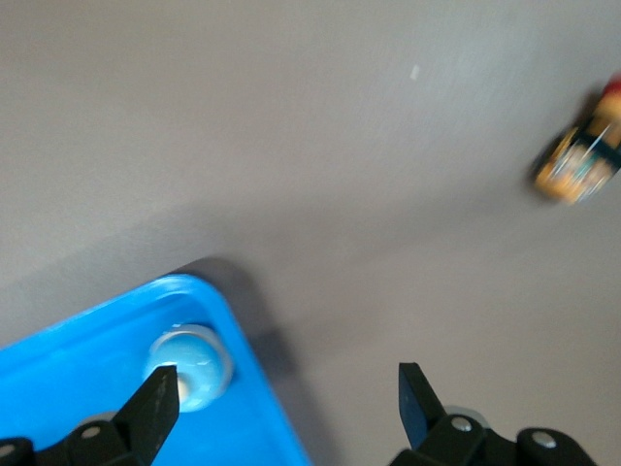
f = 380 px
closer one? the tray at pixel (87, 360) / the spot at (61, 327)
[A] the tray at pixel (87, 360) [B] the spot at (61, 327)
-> B
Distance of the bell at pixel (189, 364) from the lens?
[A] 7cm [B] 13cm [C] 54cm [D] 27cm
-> D
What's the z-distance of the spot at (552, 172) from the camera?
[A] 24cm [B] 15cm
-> A
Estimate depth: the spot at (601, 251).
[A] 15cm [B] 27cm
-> B
